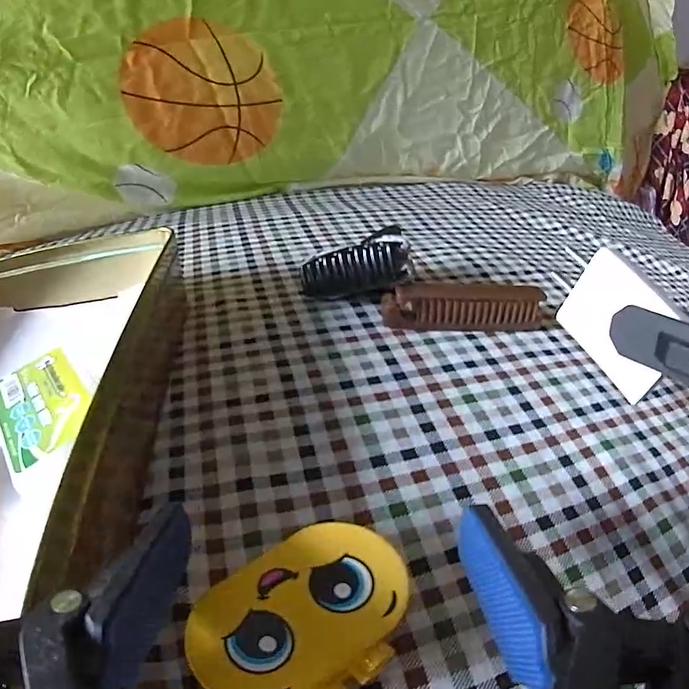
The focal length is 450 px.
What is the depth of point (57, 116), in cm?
29.4
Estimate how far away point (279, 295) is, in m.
0.28
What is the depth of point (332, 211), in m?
0.41
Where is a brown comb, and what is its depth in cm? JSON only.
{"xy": [422, 306], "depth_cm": 24.3}
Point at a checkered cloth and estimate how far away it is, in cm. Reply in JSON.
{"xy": [305, 412], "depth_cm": 20.1}
